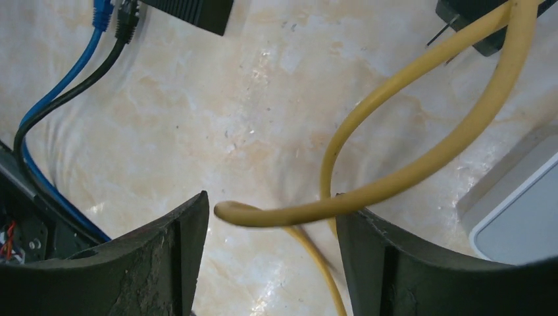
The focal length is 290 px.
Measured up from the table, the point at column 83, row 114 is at 0.0cm.
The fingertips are 5.2cm off the table.
